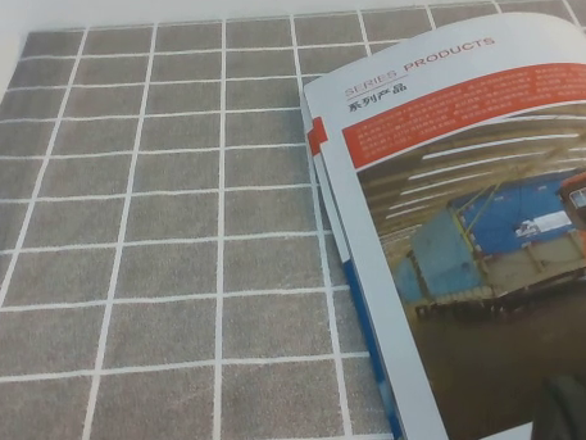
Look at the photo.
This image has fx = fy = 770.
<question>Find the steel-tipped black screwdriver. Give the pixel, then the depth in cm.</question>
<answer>No steel-tipped black screwdriver in view, so I can't say.</answer>
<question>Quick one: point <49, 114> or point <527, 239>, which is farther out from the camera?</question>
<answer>Ranking point <527, 239> and point <49, 114> by depth, the farther comes out as point <49, 114>.</answer>
